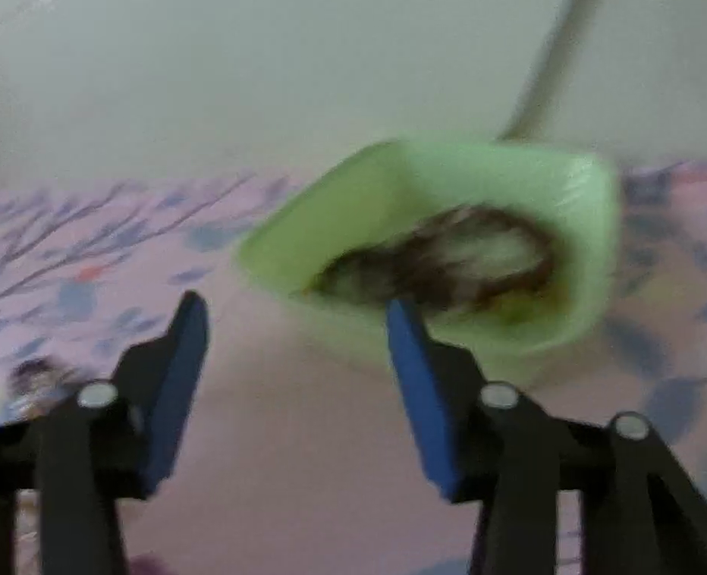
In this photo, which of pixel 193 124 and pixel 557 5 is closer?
pixel 557 5

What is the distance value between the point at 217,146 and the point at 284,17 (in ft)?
0.446

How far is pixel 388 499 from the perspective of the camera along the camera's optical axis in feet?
0.575

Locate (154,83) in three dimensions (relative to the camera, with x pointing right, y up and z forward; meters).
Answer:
(-0.169, 0.170, 0.342)

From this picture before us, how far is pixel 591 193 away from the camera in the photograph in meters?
0.240

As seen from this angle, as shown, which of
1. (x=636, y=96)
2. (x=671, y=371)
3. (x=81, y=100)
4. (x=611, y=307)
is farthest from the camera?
(x=81, y=100)

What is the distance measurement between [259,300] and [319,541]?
0.522ft

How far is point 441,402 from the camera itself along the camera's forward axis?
0.287 ft

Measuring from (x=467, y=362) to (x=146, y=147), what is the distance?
395 millimetres

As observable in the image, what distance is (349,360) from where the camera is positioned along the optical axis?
23.5 centimetres

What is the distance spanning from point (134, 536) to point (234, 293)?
16.7cm

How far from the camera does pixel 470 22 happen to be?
253mm

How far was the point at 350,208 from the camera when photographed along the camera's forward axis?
12.01 inches

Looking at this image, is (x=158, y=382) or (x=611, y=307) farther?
(x=611, y=307)

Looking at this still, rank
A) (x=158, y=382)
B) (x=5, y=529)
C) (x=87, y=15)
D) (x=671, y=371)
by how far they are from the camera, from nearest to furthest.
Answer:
1. (x=5, y=529)
2. (x=158, y=382)
3. (x=671, y=371)
4. (x=87, y=15)

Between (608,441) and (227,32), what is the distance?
0.339m

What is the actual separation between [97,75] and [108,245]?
16.0cm

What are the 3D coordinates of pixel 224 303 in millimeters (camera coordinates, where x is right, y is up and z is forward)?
(-81, -11, 287)

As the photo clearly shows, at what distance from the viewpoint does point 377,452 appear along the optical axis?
0.634 feet

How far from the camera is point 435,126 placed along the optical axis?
31.0 centimetres

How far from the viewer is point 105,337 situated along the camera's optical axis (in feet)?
0.896

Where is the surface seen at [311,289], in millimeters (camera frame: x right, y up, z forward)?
(-25, -1, 276)
